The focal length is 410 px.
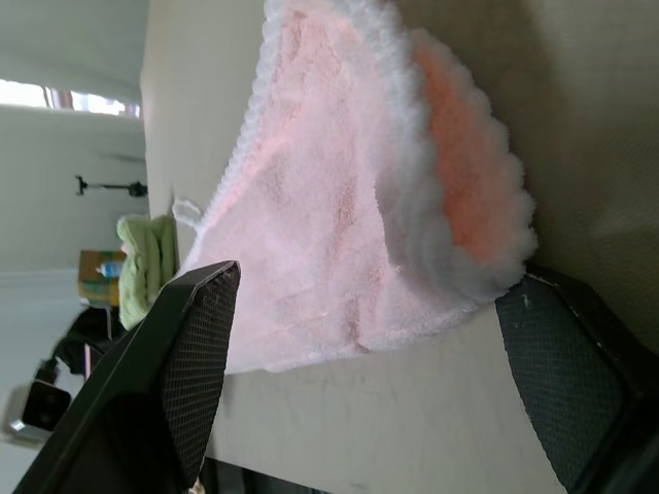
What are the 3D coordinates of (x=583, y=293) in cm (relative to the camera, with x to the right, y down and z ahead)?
(4.5, 0.8, 7.0)

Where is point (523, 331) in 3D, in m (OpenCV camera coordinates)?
(0.038, 0.017, 0.078)

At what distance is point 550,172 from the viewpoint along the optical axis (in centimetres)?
8.1

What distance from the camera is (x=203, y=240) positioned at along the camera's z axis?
274mm

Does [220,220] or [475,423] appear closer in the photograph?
[475,423]

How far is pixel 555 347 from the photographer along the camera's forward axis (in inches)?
2.77

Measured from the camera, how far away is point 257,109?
6.85 inches

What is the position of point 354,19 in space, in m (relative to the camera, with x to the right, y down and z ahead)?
(0.007, -0.055, 0.098)

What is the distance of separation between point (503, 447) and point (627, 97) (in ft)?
0.259

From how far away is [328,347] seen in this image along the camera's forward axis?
6.04 inches

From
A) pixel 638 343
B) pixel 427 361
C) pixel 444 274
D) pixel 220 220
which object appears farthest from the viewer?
pixel 220 220

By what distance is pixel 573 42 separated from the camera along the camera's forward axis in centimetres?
7.7

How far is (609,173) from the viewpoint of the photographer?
74 millimetres

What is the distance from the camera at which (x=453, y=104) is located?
0.084 metres

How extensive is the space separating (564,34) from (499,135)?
0.022 metres

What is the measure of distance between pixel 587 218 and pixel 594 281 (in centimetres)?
1.2

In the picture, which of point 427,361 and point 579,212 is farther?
point 427,361

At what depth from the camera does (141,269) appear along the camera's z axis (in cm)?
53.2

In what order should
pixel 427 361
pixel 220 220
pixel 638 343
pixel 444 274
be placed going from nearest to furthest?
pixel 638 343 < pixel 444 274 < pixel 427 361 < pixel 220 220

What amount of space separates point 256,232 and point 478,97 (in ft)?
0.412

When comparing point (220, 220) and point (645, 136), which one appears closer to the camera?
point (645, 136)

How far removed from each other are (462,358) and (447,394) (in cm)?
1.5

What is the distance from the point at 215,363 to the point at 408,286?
0.151 feet
